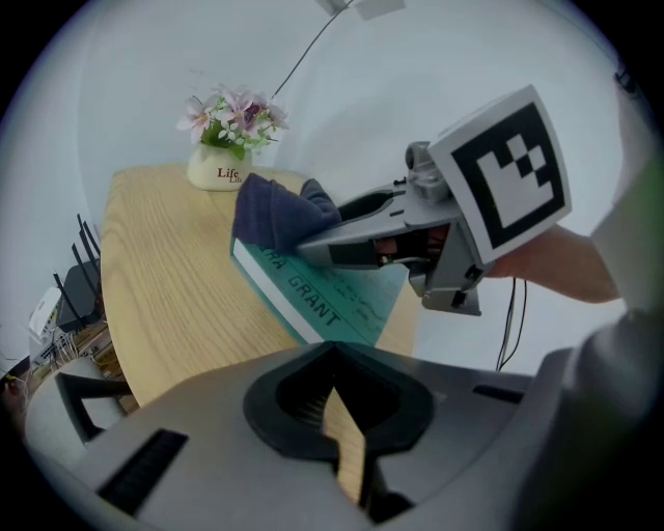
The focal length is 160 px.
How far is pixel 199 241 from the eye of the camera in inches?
5.96

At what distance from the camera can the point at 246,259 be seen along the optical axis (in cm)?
14.0

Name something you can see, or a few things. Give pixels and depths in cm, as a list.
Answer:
- cloth (272, 213): 12.5 cm
- book (322, 297): 13.5 cm

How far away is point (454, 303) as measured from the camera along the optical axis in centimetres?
12.6

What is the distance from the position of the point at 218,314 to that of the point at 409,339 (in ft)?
0.77

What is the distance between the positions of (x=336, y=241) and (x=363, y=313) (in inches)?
2.94

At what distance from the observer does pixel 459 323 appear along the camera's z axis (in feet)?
1.42

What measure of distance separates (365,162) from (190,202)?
1.688ft

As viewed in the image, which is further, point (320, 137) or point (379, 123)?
point (320, 137)

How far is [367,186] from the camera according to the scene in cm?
50.4

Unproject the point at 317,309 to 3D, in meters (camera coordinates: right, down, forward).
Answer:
(-0.011, 0.036, 0.124)

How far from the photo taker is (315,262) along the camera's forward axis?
0.457 feet

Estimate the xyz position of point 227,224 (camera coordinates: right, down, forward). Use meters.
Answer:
(-0.146, -0.058, 0.193)

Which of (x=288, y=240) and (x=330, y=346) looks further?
(x=288, y=240)

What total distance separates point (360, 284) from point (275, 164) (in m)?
0.67

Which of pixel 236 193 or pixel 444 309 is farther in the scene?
pixel 236 193

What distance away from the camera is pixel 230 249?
15.4 centimetres

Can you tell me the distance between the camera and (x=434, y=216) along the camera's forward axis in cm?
9.2
